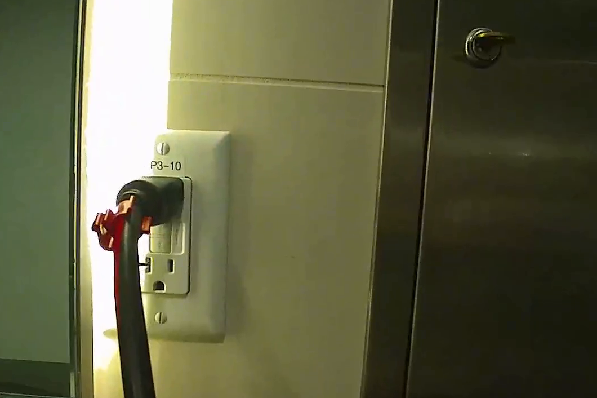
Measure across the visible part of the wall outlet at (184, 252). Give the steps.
Actual size ≈ 12.0 cm
Endpoints: (182, 339), (189, 130)
Size in pixels = sqrt((189 - 182)^2 + (339 - 130)^2) = 209 px
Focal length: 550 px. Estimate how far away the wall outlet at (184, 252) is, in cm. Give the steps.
Depth = focal length * actual size / size in pixels = 550 * 12.0 / 209 = 31.6 cm
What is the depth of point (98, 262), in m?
0.309
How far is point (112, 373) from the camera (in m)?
0.328
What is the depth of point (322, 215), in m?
0.316
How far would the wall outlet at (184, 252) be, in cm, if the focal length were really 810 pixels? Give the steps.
Depth = focal length * actual size / size in pixels = 810 * 12.0 / 209 = 46.5 cm
